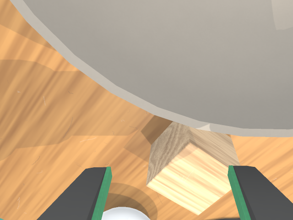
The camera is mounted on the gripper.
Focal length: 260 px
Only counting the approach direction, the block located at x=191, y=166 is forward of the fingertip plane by 2.5 centimeters.
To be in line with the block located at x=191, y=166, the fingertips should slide 1.1 centimeters right.
